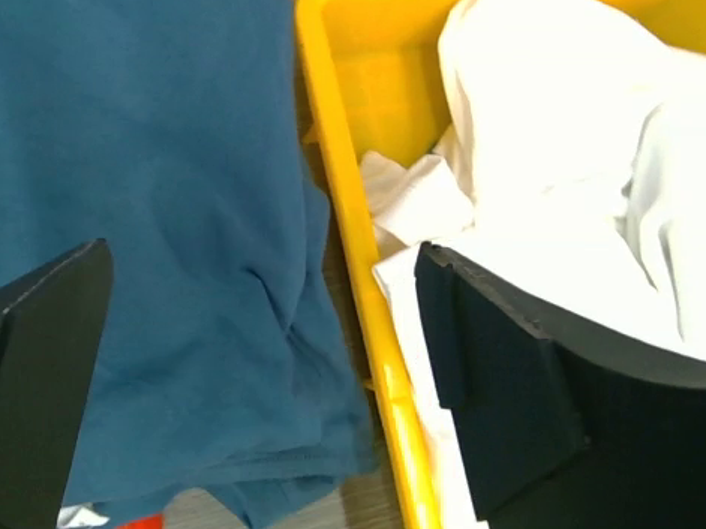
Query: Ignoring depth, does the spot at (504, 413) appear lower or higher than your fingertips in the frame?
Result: lower
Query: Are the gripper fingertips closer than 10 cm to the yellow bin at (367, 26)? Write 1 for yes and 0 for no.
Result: 0
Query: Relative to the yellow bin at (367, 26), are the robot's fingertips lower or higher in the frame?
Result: lower
